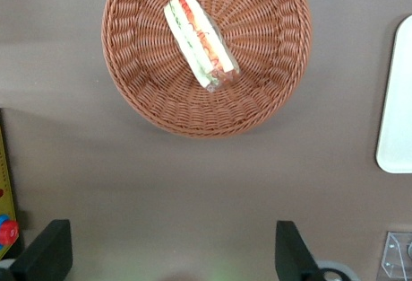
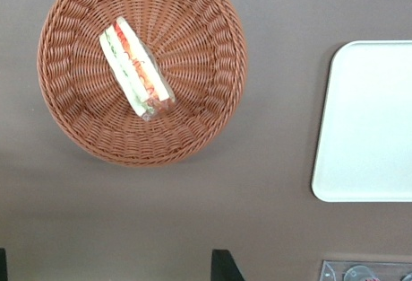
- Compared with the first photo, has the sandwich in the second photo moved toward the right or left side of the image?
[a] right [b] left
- [b]
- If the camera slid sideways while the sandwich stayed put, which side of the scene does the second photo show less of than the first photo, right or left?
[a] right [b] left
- [b]
